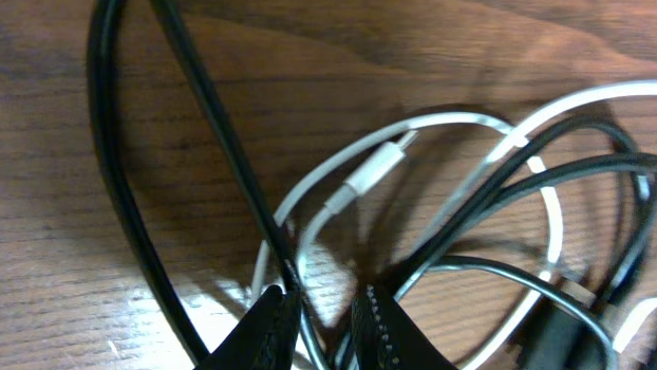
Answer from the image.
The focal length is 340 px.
From where the camera is, is the spot at x=187, y=8 the more distant one compared to the spot at x=310, y=276?
(A) No
(B) Yes

A

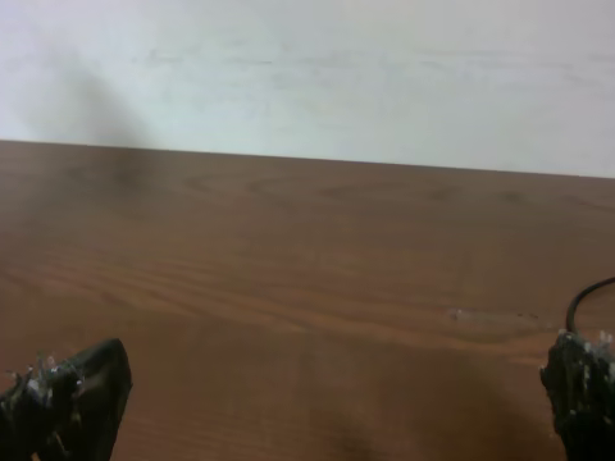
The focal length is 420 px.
From where the camera is, is the spot at x=401, y=224 the more distant one compared to the pale wall at x=333, y=64?
(A) Yes
(B) No

B

